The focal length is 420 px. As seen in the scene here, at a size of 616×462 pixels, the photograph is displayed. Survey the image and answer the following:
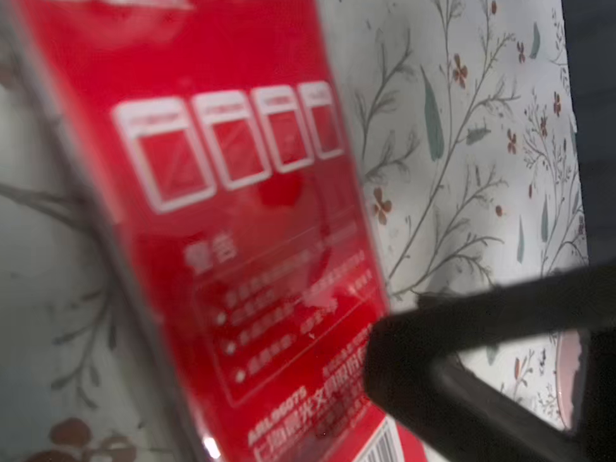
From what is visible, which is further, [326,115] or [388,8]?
[388,8]

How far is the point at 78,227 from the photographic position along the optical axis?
3.39 inches

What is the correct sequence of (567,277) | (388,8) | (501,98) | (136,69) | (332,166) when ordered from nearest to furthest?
(567,277) → (136,69) → (332,166) → (388,8) → (501,98)

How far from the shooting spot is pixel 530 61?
0.856 ft

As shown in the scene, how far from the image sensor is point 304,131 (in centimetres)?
11.4

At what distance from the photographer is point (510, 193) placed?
0.755 ft

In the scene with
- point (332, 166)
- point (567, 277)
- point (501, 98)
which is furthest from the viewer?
point (501, 98)

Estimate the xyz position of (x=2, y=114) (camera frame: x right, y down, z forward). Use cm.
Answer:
(-5.1, -1.8, 8.0)

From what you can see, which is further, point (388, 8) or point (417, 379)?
point (388, 8)

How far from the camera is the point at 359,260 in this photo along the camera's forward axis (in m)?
0.12

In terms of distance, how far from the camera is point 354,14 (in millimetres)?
147

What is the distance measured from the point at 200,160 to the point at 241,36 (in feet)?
0.10

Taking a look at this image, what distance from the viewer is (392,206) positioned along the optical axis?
0.508 feet

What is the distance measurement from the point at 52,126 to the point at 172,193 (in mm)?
23

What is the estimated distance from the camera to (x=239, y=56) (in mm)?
103

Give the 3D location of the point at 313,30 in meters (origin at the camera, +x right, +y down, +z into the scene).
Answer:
(0.003, -0.051, 0.124)

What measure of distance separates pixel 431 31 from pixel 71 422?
0.18 meters

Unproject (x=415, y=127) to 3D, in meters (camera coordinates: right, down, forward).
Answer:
(0.043, -0.037, 0.168)

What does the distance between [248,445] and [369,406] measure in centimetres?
4.4

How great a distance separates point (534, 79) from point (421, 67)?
136 mm

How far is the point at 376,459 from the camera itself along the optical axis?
0.12 metres
